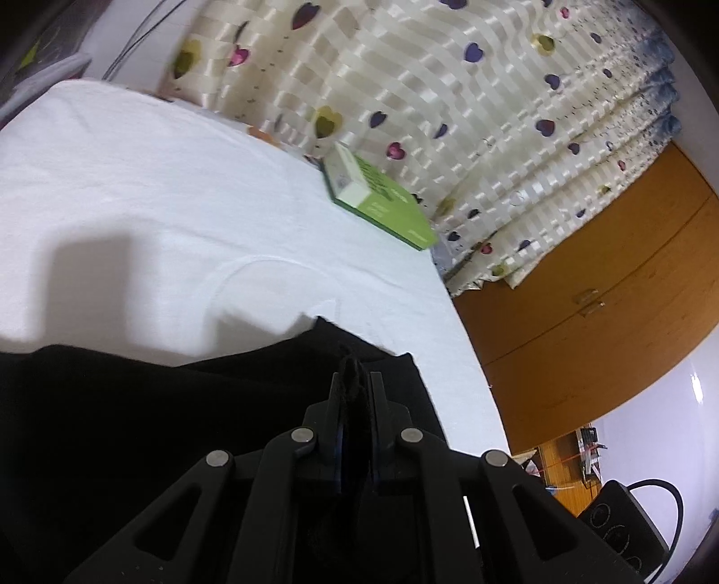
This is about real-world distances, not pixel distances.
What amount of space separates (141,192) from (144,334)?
0.12m

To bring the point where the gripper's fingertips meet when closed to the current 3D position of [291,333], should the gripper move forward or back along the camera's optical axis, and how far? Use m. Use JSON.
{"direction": "forward", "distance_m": 0.078}

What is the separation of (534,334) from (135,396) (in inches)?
43.61

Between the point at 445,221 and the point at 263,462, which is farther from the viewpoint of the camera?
the point at 445,221

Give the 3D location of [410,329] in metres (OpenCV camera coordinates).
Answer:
(0.072, 0.026, 0.347)

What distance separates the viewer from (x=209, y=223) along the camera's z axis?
200mm

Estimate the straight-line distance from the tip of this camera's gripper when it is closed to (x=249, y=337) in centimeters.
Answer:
8.9

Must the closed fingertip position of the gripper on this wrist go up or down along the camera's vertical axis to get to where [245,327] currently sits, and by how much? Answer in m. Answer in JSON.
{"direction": "up", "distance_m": 0.022}

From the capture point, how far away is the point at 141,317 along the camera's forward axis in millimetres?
127

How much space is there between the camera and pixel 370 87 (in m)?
0.41

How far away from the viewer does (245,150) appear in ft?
0.96

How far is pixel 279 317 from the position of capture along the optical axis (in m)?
0.21

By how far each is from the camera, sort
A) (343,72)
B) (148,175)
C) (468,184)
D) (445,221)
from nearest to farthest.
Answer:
(148,175)
(343,72)
(468,184)
(445,221)

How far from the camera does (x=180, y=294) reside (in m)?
0.15

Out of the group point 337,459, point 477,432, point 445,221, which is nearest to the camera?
point 337,459

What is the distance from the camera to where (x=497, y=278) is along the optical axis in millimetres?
957

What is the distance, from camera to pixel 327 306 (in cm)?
25.6

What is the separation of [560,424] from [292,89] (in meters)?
1.23

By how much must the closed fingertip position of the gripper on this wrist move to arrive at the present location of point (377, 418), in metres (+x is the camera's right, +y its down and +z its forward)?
(0.008, 0.001, -0.046)

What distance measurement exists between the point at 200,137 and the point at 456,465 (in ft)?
1.22

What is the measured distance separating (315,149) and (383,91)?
0.636 feet

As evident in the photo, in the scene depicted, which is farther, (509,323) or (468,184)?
(509,323)

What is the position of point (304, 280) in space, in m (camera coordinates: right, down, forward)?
(-0.046, -0.027, 0.252)

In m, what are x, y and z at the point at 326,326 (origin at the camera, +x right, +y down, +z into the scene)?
(-0.021, 0.012, 0.206)

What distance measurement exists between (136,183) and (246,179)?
13.1 cm

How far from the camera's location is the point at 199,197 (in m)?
0.20

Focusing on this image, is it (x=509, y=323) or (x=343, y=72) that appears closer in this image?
(x=343, y=72)
